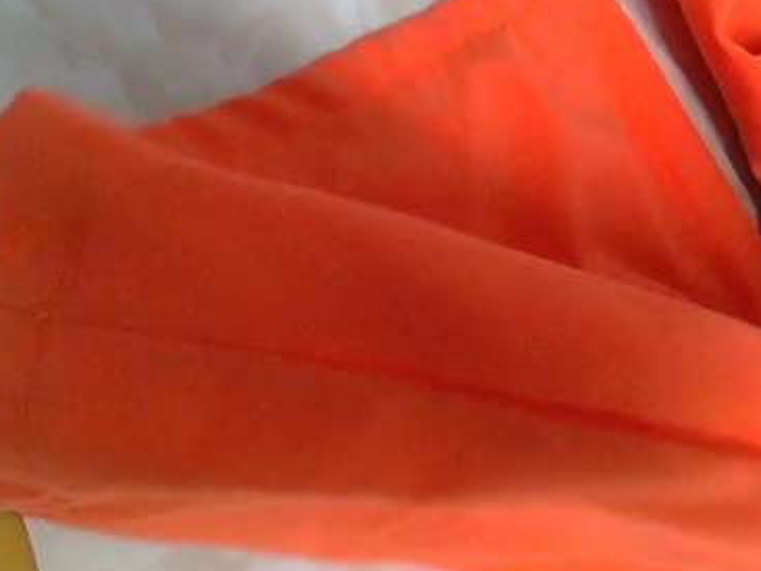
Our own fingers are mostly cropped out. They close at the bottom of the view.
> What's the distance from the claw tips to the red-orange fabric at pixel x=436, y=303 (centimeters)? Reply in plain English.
From the end effector fingertips to the red-orange fabric at pixel x=436, y=303 it is 6.4 cm.
